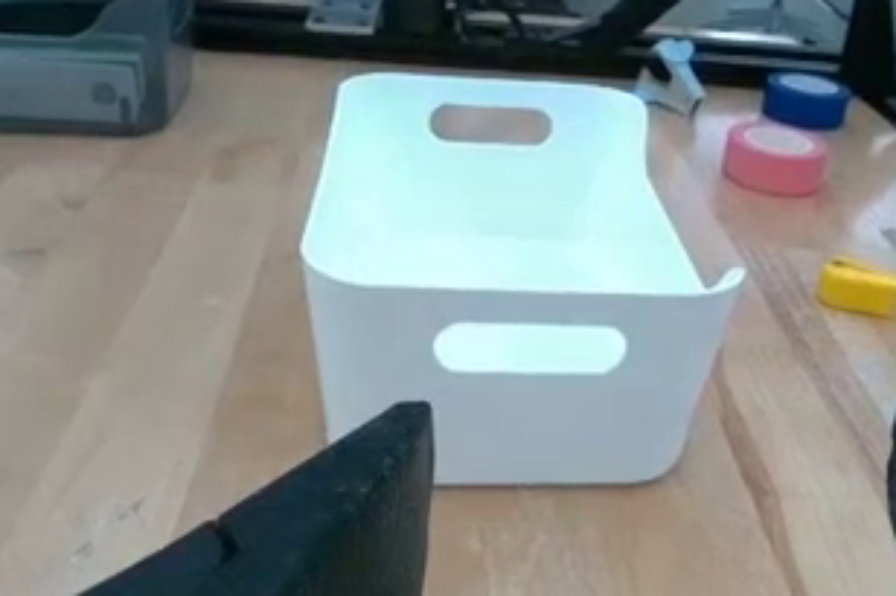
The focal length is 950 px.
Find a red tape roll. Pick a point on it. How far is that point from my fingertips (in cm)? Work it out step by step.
Where the fingertips would meet: at (653, 433), depth ≈ 11.0 cm
Red tape roll: at (775, 161), depth ≈ 56.9 cm
Ahead = object depth - fingertip depth = 56.9 - 11.0 = 45.9 cm
Right of the fingertips ≈ 11.6 cm
Down from the fingertips ≈ -8.4 cm
Straight-line distance = √(ahead² + right² + down²) = √(45.9² + 11.6² + (-8.4)²) = 48.1 cm
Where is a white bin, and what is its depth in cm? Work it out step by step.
Location: (516, 306)
Opposite edges: (307, 272), (734, 298)
Span in pixels = √((734 - 307)² + (298 - 272)²) = 428 px
True span ≈ 12.7 cm
Depth = focal length × true span / span in pixels = 950 × 12.7 / 428 = 28.2 cm
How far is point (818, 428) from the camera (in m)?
0.37
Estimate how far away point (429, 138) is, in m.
0.45
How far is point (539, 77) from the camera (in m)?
0.73
